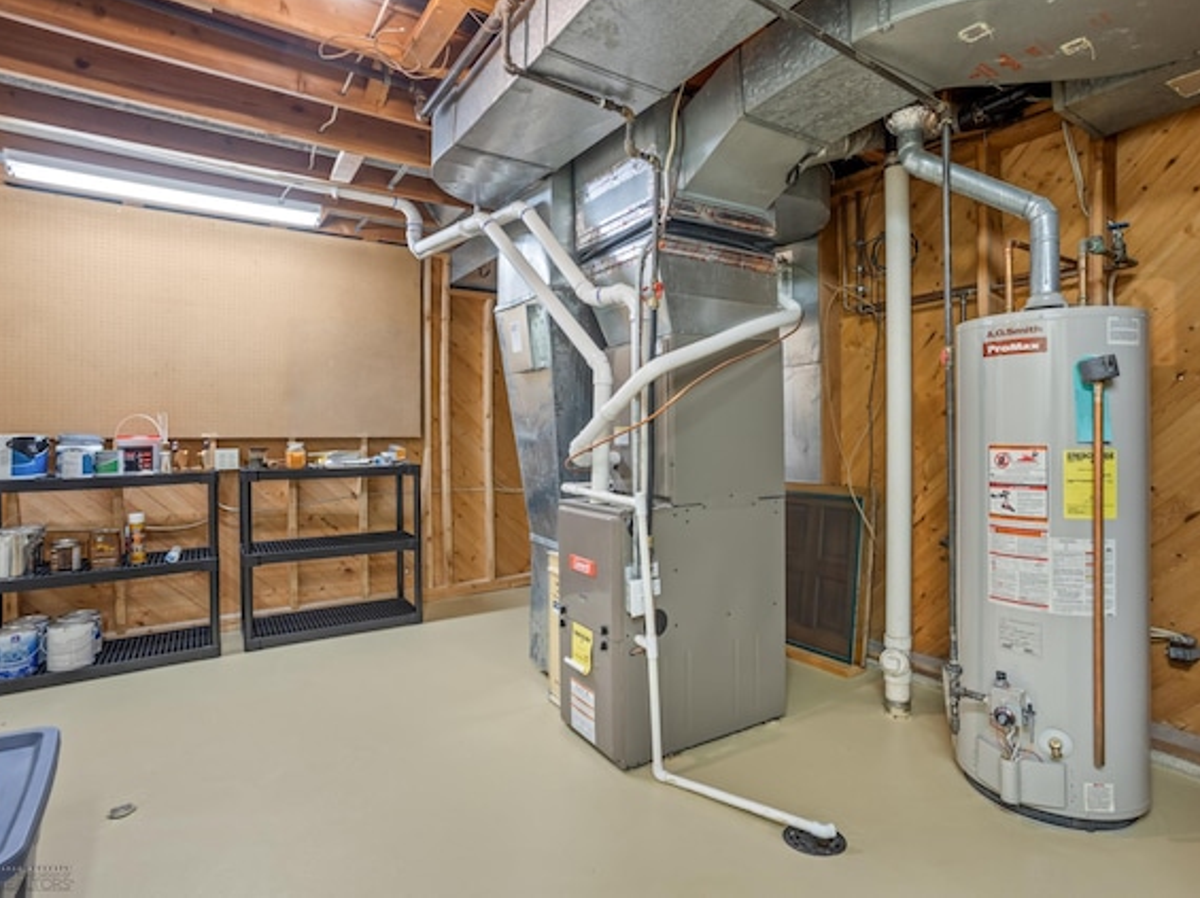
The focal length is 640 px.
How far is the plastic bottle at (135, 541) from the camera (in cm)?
374.0
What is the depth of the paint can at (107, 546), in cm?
370.5
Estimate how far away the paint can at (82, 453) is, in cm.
346.1
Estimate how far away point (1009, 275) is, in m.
2.551
